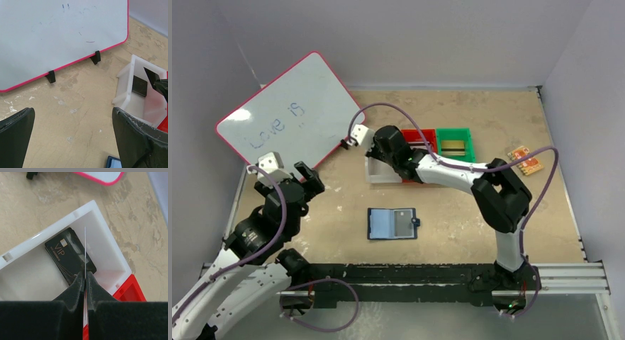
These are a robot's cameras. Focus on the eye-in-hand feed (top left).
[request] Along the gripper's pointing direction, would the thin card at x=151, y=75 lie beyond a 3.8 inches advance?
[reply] Yes
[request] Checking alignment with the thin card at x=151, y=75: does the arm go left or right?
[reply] Right
